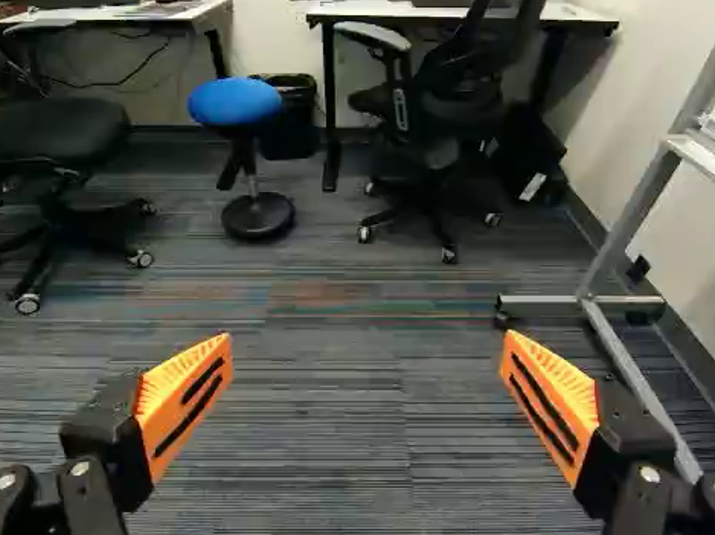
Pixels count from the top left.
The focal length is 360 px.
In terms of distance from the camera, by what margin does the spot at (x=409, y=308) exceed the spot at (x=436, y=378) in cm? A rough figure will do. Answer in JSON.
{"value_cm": 20}

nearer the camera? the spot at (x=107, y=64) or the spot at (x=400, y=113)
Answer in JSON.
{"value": "spot at (x=400, y=113)"}

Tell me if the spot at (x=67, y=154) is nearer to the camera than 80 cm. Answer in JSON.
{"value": false}

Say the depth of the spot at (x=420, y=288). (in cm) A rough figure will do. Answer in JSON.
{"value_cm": 138}

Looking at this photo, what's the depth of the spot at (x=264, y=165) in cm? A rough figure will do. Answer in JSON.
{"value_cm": 210}

